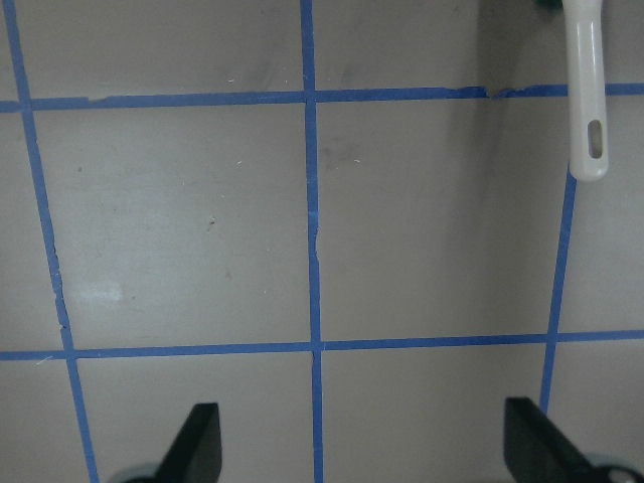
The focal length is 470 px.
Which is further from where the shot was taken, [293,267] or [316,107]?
[293,267]

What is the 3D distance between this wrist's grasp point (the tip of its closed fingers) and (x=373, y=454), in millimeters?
392

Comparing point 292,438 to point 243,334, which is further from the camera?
point 292,438

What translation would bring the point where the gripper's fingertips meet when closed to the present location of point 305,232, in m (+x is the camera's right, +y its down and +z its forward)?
(-0.029, -0.068, 0.277)

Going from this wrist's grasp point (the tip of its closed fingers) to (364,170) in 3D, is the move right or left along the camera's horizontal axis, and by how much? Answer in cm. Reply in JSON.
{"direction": "right", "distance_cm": 2.5}

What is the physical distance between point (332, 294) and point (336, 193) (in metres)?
0.099

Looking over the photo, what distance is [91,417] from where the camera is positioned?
48.7cm

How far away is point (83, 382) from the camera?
1.559 ft

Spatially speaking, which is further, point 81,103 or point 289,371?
point 289,371

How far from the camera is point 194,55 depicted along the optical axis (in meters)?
0.392

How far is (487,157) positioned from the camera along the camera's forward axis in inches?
16.61

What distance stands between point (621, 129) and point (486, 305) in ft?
0.658

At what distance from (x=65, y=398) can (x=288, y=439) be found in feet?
0.769

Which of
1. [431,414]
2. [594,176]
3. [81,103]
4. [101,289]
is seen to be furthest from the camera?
[431,414]

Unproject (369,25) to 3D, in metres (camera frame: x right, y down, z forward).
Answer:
(0.039, -0.181, 0.389)

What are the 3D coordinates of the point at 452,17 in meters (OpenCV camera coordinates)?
(0.108, -0.188, 0.389)

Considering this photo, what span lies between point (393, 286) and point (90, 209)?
0.958 feet

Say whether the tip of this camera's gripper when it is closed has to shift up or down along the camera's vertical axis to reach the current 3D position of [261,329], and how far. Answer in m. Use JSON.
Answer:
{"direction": "down", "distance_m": 0.028}

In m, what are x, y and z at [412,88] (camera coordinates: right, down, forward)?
(0.077, -0.134, 0.403)

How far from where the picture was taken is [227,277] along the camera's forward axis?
0.448 m

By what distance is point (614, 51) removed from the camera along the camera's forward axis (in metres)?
0.399

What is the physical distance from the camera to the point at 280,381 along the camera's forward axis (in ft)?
1.579

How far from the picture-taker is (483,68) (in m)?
0.401

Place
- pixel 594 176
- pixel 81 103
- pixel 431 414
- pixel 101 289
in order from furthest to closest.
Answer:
pixel 431 414 > pixel 101 289 > pixel 81 103 > pixel 594 176

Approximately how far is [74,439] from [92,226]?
9.38 inches

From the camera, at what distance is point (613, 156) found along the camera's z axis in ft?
1.392

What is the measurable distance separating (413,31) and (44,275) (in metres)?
0.401
